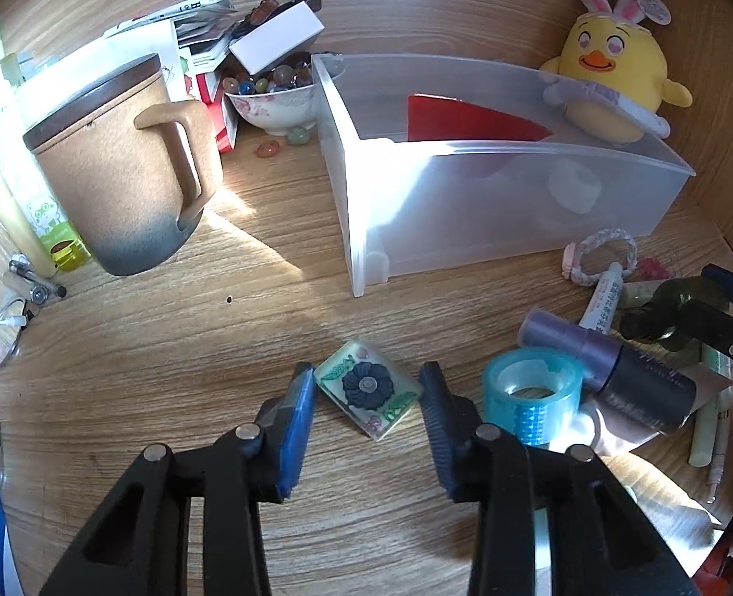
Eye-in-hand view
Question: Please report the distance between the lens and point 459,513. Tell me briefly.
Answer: The camera is separated from point 459,513 by 9.6cm.

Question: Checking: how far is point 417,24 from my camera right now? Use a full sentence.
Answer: From where the picture was taken, point 417,24 is about 25.0cm away.

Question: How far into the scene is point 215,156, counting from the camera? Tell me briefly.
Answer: Point 215,156 is at a depth of 12.9cm.

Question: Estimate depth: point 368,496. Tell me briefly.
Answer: By my estimate, point 368,496 is 10.2cm from the camera.

